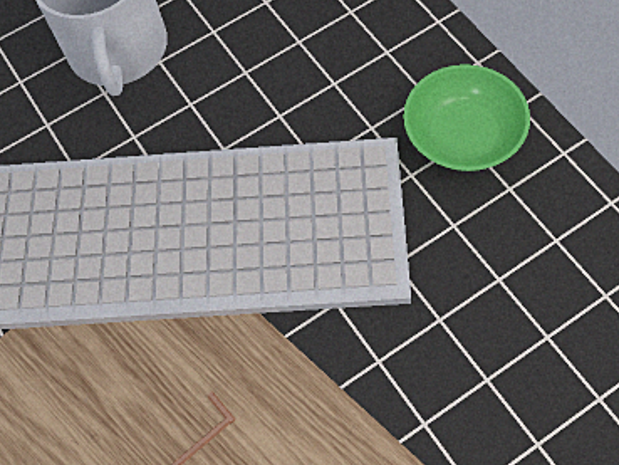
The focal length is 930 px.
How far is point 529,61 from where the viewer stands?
171.9 cm

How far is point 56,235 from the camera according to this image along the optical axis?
2.243ft

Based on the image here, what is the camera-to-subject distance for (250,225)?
26.40 inches

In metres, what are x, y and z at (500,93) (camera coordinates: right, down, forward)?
(0.146, -0.106, 0.704)

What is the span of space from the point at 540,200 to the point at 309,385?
21.7cm

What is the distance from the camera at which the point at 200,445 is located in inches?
24.26

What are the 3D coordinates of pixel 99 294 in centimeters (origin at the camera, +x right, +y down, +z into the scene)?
(-14.8, 4.4, 66.0)

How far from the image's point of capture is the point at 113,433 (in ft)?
2.063

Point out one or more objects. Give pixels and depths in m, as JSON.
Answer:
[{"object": "hex key", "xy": [200, 442], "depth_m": 0.617}, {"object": "bowl", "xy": [467, 118], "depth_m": 0.710}, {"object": "keyboard", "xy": [161, 237], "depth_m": 0.672}]

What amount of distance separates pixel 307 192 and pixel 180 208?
94mm

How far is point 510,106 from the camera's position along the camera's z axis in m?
0.699

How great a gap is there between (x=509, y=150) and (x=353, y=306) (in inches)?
6.44

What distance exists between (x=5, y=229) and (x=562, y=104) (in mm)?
1221

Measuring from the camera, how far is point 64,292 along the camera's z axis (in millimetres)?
660

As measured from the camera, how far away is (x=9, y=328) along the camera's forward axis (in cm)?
66.6
